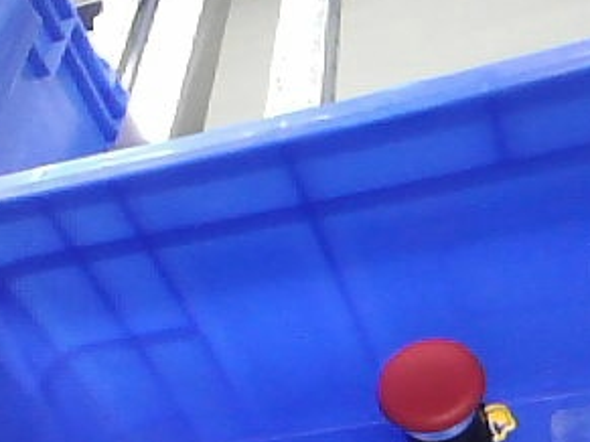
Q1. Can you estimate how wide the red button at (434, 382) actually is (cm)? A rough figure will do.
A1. 4

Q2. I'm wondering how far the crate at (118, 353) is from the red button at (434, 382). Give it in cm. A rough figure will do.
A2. 14

